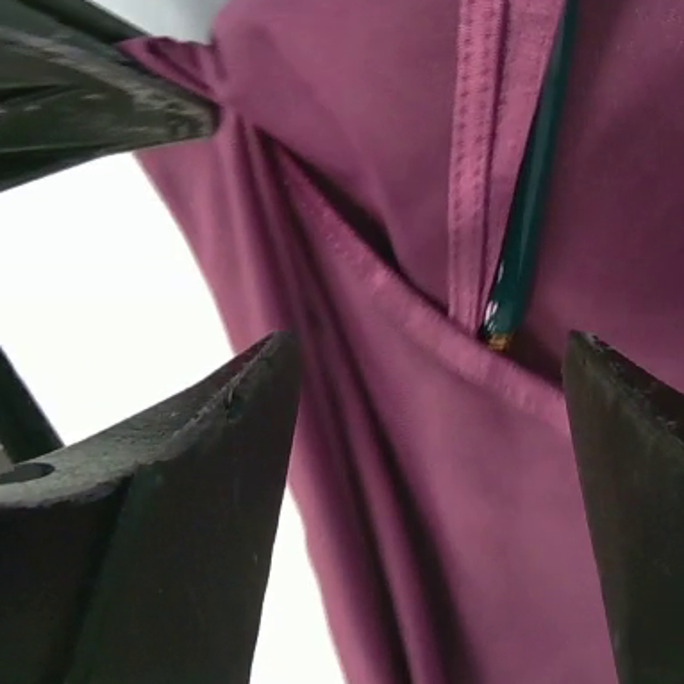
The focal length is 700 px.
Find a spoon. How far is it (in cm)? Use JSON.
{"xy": [529, 188], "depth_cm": 15.7}
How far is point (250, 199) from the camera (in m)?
0.190
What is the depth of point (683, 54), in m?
0.137
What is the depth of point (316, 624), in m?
0.236
